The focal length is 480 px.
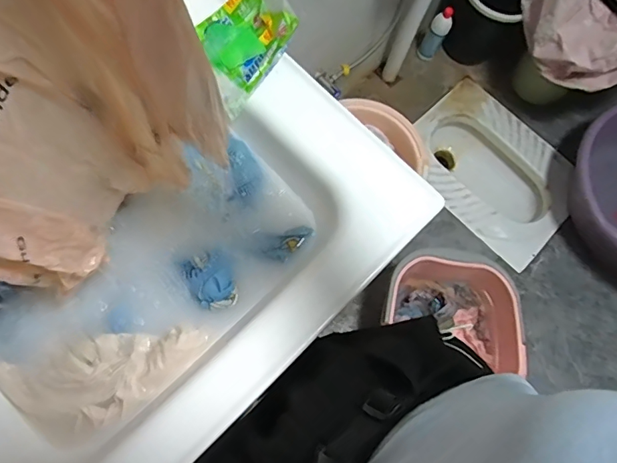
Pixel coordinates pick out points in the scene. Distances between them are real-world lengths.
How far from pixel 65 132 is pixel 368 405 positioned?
31.8 centimetres

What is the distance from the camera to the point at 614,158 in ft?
4.42

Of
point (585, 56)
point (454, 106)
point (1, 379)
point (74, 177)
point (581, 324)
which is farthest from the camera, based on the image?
point (454, 106)

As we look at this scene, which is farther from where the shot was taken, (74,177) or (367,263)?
(367,263)

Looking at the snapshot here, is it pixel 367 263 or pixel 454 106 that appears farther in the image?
pixel 454 106

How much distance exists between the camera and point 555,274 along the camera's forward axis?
1.40 meters

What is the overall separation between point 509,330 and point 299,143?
87.7 centimetres

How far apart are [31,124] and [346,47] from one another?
4.006ft

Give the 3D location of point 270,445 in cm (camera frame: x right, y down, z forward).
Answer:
(-3.4, 19.0, 42.4)

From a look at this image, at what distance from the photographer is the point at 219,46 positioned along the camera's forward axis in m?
0.60

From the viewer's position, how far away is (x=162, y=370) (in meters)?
0.52

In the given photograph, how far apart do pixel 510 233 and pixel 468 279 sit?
12.31 inches

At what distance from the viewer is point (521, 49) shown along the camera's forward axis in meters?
1.42

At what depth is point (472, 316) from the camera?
1.21m

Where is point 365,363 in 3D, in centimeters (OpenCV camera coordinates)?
(4.9, 11.4, 41.3)

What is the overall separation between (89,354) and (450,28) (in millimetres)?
1432

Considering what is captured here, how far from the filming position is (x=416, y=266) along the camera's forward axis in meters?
1.28

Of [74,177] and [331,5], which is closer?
[74,177]

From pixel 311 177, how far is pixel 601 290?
119.5 centimetres

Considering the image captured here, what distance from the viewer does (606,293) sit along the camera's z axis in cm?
138.8

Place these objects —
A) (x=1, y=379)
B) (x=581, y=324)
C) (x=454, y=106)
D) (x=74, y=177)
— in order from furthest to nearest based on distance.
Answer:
(x=454, y=106) > (x=581, y=324) > (x=1, y=379) > (x=74, y=177)

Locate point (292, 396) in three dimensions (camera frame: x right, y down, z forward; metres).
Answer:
(-0.016, 0.160, 0.462)

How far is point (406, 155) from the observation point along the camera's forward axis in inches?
50.07
